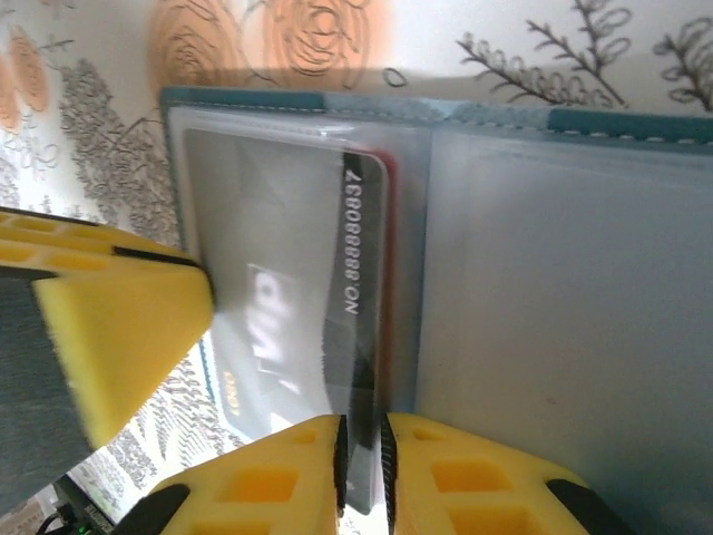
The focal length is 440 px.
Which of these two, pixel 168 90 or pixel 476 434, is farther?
pixel 168 90

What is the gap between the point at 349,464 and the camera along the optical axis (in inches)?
3.86

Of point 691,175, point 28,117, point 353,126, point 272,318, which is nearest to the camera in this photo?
point 691,175

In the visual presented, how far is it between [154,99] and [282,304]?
7.4 centimetres

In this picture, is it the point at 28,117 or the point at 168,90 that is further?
the point at 28,117

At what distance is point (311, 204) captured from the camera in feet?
0.27

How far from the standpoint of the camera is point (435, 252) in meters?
0.07

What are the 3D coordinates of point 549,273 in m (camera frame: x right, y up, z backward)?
(0.028, -0.001, -0.063)

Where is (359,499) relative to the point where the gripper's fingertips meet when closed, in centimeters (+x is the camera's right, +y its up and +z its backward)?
(-0.1, -1.8, -0.7)

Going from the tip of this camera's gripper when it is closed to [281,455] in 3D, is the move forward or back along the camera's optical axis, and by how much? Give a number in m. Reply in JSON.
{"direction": "back", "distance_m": 0.022}

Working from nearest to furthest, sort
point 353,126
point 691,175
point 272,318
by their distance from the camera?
1. point 691,175
2. point 353,126
3. point 272,318

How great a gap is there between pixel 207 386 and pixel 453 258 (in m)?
0.12

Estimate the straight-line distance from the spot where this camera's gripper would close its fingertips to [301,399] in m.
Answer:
0.02

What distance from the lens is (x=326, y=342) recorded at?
8.9 centimetres

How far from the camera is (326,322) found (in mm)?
88

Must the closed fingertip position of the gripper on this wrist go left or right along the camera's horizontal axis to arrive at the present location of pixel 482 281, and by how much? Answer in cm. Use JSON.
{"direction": "right", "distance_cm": 1.8}

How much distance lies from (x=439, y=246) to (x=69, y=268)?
76 mm

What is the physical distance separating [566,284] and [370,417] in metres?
0.05

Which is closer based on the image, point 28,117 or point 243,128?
point 243,128

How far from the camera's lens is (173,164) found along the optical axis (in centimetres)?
10.9

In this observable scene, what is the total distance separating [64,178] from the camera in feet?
0.58

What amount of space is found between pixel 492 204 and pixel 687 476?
4.7 centimetres

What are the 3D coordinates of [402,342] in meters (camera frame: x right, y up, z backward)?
(0.008, -0.014, -0.082)

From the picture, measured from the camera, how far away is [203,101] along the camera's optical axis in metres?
0.11

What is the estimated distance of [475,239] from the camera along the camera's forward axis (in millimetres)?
68

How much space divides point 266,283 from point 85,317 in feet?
0.11

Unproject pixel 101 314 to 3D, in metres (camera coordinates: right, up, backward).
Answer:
(-0.049, -0.009, -0.081)
